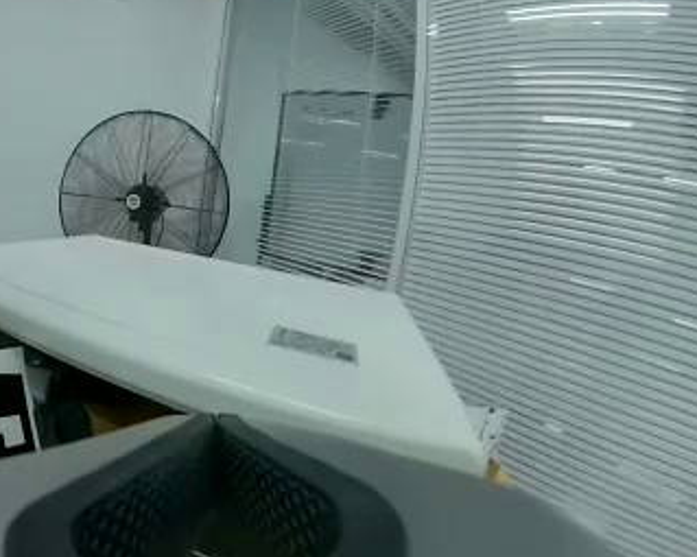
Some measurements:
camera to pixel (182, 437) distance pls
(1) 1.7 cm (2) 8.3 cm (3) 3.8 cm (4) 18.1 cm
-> (2) 8.3 cm
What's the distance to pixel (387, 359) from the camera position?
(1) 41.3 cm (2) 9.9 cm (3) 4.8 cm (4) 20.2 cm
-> (4) 20.2 cm
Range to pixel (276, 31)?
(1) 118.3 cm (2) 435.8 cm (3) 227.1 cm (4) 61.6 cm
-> (1) 118.3 cm
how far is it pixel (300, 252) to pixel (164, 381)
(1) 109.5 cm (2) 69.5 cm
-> (1) 109.5 cm
